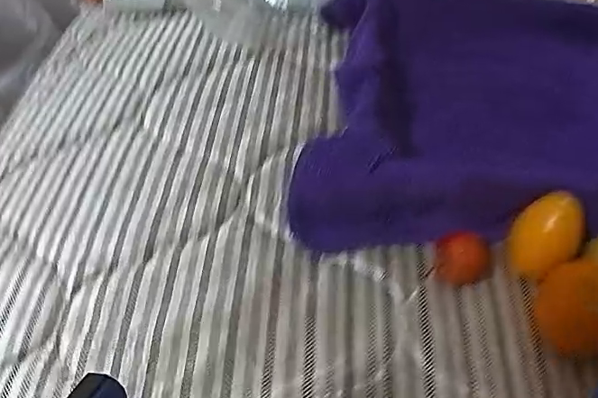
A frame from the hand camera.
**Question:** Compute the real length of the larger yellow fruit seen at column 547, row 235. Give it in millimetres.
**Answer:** 40

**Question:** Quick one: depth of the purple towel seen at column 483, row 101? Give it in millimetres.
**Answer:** 330

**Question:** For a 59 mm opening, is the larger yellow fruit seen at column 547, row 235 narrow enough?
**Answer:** yes

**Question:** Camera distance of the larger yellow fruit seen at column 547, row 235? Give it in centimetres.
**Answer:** 22.5

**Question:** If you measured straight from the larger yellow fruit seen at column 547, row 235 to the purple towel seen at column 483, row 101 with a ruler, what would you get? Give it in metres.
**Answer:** 0.131

